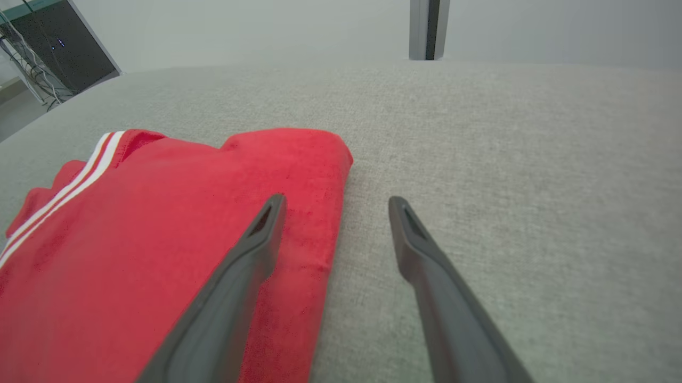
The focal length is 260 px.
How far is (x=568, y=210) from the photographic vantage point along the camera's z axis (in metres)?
0.126

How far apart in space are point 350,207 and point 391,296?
0.175ft

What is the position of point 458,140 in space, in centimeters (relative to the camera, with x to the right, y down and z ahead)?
(7.9, -3.2, 17.3)

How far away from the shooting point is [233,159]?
0.412 ft

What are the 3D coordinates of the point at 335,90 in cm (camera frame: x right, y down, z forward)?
(-0.4, -9.5, 25.4)

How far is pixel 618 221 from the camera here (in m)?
0.118

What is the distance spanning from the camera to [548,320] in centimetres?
9.7

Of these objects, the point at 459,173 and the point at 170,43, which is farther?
the point at 170,43

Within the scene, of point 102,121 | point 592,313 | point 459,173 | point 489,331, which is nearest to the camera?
point 489,331

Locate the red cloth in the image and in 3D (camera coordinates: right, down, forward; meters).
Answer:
(159, 239), at (-0.076, 0.022, 0.109)

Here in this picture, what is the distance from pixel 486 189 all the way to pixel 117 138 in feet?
0.833

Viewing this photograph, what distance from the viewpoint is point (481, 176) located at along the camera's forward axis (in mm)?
149

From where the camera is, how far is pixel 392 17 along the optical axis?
51.2 centimetres

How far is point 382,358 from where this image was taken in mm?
98

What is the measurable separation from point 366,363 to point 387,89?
0.710ft

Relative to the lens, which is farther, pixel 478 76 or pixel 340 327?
pixel 478 76

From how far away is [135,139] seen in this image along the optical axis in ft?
0.636

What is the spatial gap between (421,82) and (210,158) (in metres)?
0.199
